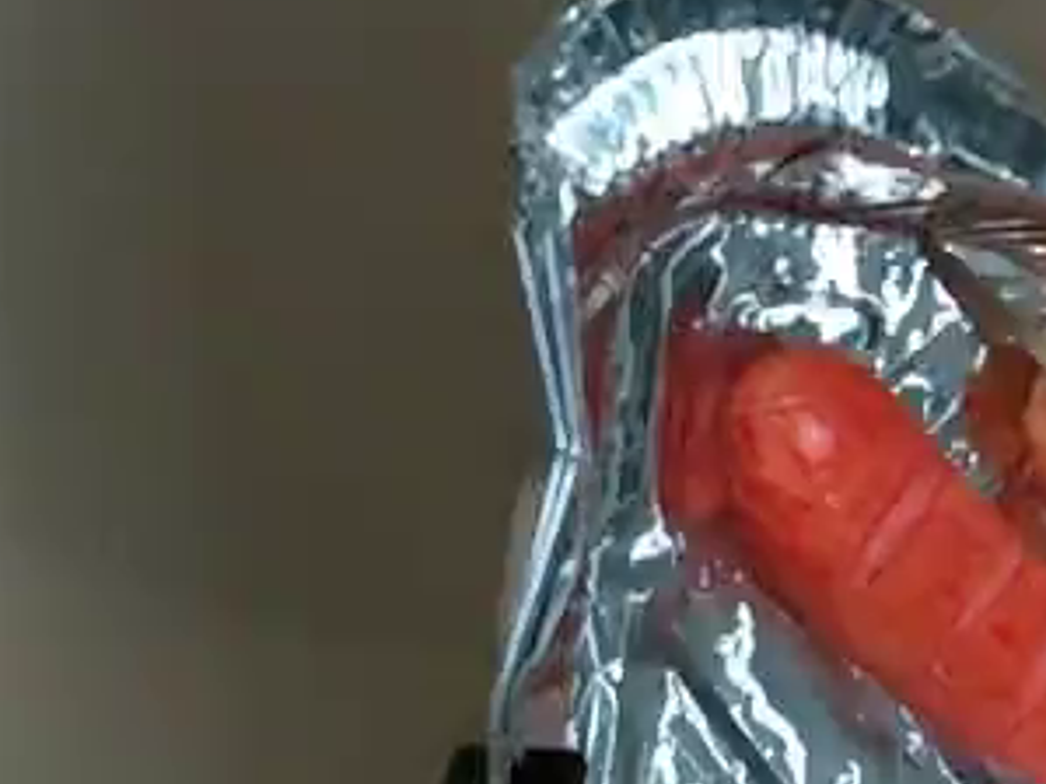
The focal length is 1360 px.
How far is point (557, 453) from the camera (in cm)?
14.8
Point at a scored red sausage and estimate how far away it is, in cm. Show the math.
Pixel: (1033, 677)
Opposite edges: (867, 670), (1000, 516)
Size in pixels = √((1000 − 867)² + (670 − 516)²) = 203 px
True size ≈ 2.7 cm
Depth = focal length × true size / size in pixels = 1360 × 2.7 / 203 = 18.1 cm
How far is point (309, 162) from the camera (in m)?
0.198
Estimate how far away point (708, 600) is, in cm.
18.1
